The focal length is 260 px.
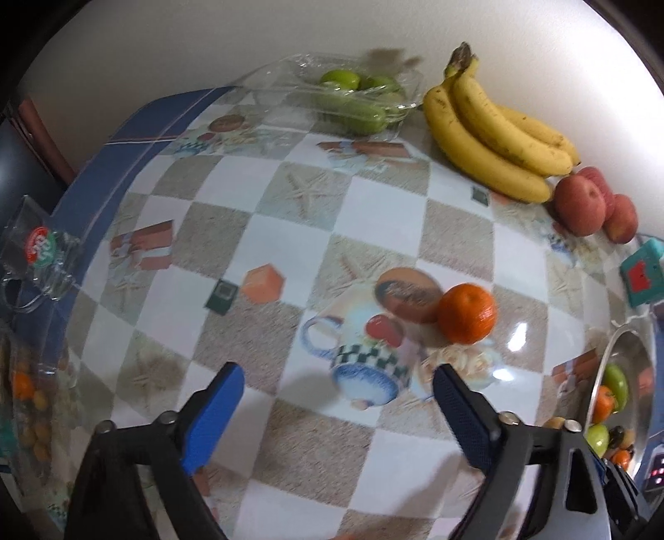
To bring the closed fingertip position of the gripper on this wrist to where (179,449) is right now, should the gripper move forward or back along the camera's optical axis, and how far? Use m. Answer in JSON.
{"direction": "back", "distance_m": 0.075}

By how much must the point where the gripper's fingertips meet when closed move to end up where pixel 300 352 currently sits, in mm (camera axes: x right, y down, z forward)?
(-23, 4, 30)

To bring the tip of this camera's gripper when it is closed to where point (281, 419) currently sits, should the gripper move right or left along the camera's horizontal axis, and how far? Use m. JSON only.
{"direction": "left", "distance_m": 0.034}

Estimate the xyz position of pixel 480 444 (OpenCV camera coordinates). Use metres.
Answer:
(0.047, 0.050, 0.063)

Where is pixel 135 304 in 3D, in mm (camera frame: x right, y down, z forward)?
(-171, 10, 168)

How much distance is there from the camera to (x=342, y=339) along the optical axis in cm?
16.4

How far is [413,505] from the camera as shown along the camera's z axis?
12.3cm

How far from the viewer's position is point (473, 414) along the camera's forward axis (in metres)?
0.07

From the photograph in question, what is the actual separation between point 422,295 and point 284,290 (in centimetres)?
9.7

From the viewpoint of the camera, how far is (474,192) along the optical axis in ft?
0.69

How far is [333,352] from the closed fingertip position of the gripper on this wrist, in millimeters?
31

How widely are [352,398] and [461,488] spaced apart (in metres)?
0.11

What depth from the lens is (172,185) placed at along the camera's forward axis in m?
0.20

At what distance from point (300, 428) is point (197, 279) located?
13.2cm

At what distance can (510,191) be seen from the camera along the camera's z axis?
201 mm

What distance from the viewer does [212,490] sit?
0.12 meters

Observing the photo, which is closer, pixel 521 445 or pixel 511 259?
pixel 521 445

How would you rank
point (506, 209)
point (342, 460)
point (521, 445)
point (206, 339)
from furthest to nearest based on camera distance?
1. point (506, 209)
2. point (206, 339)
3. point (342, 460)
4. point (521, 445)

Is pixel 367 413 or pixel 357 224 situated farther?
pixel 357 224

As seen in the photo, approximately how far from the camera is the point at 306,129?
0.789ft

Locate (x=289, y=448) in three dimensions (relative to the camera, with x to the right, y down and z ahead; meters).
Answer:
(-0.030, 0.099, 0.139)

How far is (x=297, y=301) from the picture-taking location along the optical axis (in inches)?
6.78

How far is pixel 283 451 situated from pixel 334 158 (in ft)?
0.80

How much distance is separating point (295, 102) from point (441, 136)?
15.3 cm

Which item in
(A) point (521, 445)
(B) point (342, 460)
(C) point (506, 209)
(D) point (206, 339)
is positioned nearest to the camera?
(A) point (521, 445)

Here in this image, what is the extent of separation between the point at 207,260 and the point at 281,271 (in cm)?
6.3

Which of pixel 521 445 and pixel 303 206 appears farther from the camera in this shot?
pixel 303 206
